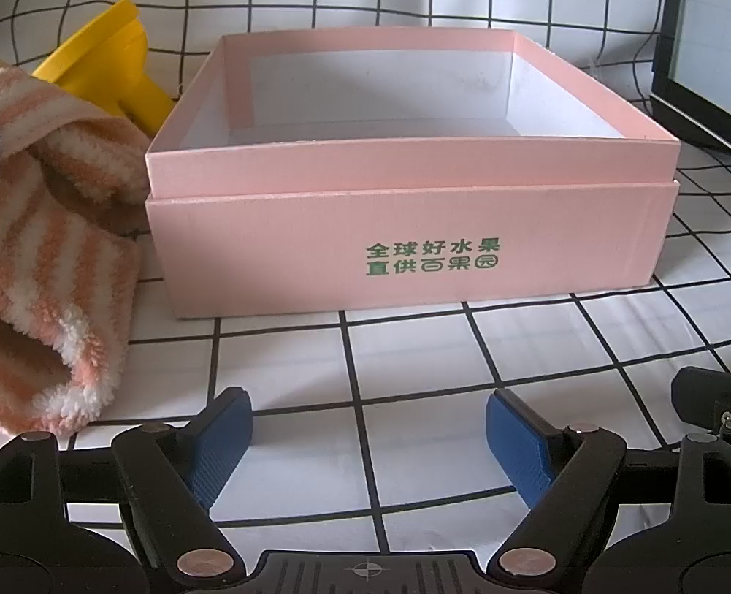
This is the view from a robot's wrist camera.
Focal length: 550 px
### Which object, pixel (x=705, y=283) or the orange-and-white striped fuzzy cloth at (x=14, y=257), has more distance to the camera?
Pixel (x=705, y=283), I'd say.

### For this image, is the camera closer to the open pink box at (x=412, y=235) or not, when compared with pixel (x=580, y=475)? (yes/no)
no

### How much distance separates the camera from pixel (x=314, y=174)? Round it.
Close to 7 inches.

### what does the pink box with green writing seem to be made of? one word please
cardboard

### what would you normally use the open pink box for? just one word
storage

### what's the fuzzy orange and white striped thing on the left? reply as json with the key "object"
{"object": "towel"}

